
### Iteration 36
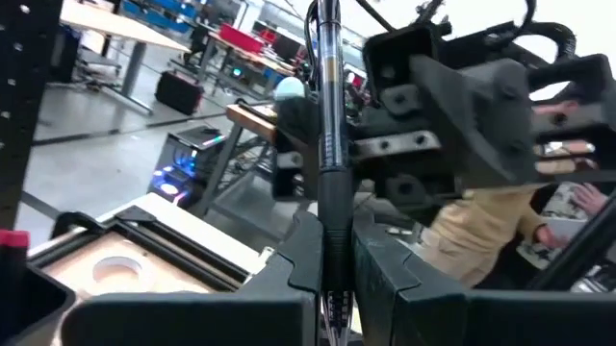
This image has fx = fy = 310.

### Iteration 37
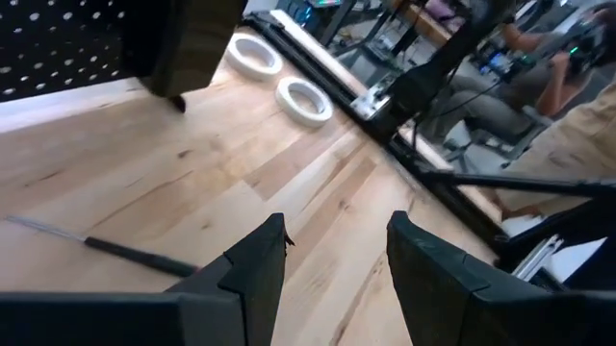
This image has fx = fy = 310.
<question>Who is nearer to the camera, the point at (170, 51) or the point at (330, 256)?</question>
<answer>The point at (170, 51).</answer>
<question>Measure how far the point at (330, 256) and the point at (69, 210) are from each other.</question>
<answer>1.0ft.</answer>
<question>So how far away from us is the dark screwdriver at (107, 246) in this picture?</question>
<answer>0.9ft.</answer>
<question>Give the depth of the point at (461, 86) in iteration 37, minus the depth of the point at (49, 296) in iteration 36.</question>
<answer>5.9ft.</answer>
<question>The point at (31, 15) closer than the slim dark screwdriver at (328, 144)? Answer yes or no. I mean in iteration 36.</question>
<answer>No.</answer>
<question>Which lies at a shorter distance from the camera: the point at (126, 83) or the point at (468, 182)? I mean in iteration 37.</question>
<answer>The point at (126, 83).</answer>
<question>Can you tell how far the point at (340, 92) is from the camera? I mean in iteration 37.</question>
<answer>2.2ft.</answer>
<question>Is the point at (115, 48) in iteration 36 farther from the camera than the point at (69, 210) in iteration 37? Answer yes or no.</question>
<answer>Yes.</answer>
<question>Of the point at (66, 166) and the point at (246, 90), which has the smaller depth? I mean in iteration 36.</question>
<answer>The point at (66, 166).</answer>
